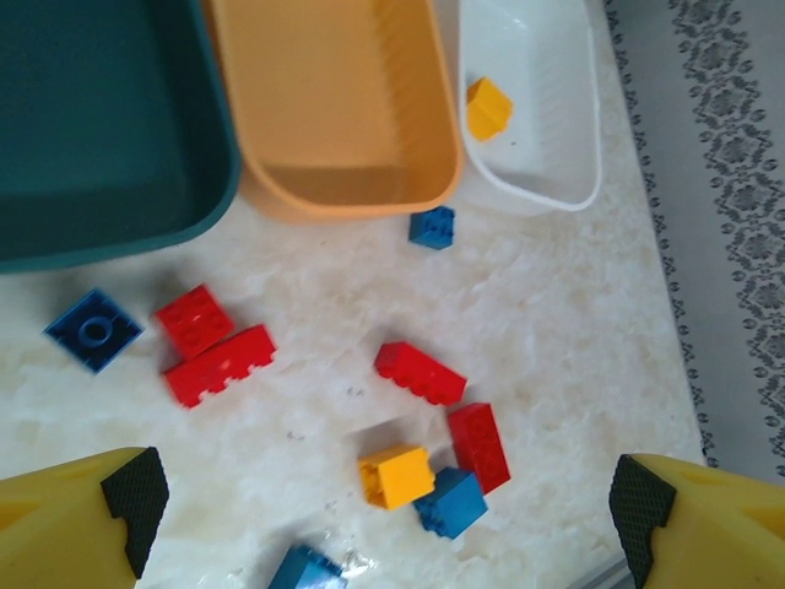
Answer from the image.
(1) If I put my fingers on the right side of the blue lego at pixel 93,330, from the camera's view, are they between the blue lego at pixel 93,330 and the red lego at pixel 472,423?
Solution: Yes.
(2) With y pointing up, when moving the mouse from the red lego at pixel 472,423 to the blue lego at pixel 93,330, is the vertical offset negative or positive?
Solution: Positive.
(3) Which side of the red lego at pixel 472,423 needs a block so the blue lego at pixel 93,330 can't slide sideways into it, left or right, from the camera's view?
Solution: Left.
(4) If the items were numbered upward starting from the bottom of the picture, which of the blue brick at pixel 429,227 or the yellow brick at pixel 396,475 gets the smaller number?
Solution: The yellow brick.
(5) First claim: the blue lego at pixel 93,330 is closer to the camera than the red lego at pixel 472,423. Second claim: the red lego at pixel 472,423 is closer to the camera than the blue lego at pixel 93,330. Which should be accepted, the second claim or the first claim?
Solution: The first claim.
